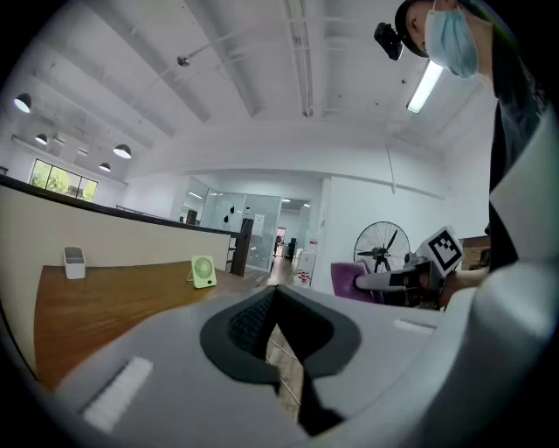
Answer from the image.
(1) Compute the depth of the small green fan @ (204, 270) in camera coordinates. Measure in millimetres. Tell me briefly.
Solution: The small green fan @ (204, 270) is at a depth of 630 millimetres.
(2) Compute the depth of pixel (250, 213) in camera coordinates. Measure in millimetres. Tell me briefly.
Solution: Pixel (250, 213) is at a depth of 4338 millimetres.
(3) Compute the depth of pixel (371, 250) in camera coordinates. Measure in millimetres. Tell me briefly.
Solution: Pixel (371, 250) is at a depth of 1490 millimetres.
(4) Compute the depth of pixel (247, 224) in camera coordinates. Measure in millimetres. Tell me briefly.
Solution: Pixel (247, 224) is at a depth of 2160 millimetres.
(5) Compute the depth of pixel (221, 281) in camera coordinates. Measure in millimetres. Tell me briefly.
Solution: Pixel (221, 281) is at a depth of 731 millimetres.
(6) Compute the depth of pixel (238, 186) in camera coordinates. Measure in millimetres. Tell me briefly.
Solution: Pixel (238, 186) is at a depth of 4499 millimetres.
